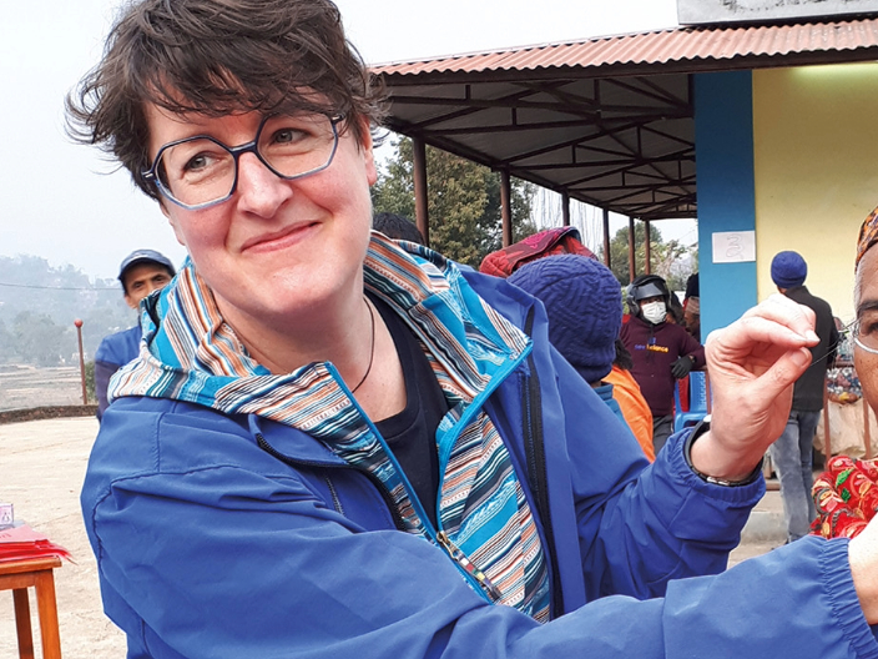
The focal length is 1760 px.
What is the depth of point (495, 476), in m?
2.239
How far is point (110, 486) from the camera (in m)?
2.009
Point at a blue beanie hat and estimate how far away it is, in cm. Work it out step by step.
Pixel: (578, 308)
Opposite edges: (548, 256), (609, 370)
Size in pixels = √((609 - 548)² + (370 - 256)²) = 129 px
Real size ≈ 29.0 cm
Depth = focal length · real size / size in pixels = 1760 · 29.0 / 129 = 395.7 cm
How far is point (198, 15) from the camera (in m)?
2.099
